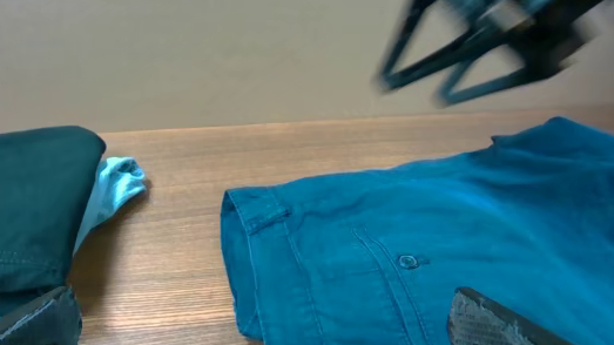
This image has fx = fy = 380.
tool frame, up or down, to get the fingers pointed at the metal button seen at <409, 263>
down
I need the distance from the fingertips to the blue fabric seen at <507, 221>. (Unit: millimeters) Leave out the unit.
298
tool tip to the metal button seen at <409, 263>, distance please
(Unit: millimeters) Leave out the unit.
212
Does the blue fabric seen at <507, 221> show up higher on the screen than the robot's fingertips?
yes
